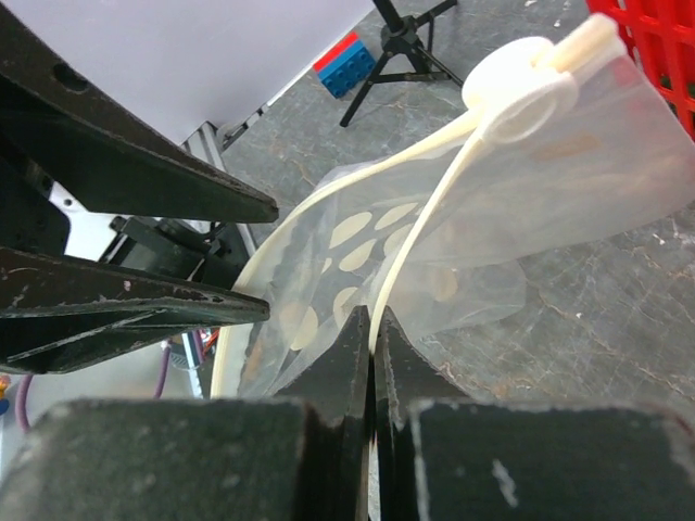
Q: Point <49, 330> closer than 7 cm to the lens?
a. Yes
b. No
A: b
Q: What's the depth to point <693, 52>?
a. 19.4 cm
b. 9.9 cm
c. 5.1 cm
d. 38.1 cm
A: a
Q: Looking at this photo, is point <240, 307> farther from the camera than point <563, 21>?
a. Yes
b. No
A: b
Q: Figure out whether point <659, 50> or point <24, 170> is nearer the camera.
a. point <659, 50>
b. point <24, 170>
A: b
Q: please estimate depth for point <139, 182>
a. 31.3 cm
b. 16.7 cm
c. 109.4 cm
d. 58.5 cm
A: b
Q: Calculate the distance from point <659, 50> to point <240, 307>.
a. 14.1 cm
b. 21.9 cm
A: b
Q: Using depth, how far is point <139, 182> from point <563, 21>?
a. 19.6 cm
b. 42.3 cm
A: b
